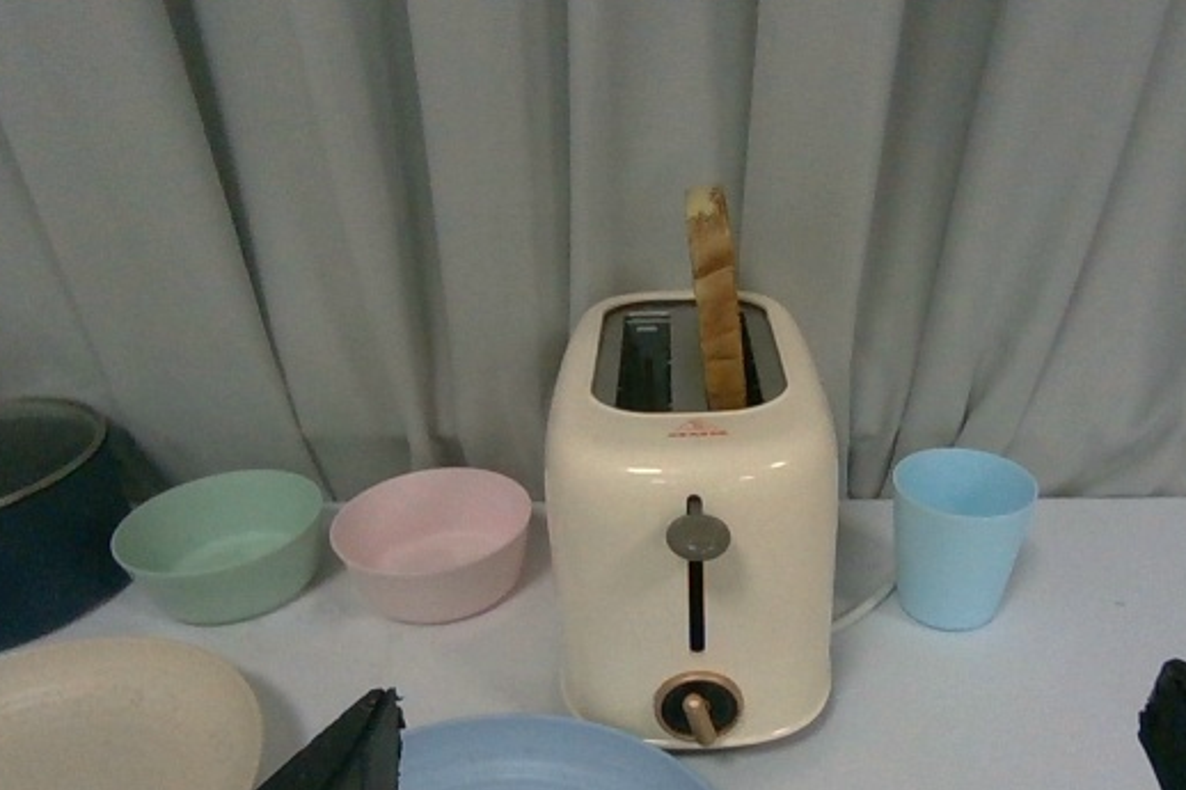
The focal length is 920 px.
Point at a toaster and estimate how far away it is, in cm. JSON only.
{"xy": [694, 514], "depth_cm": 34.5}
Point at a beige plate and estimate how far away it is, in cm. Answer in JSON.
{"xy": [90, 759], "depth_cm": 42.5}
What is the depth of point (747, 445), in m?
0.361
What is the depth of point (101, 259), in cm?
50.6
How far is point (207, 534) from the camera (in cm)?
57.1
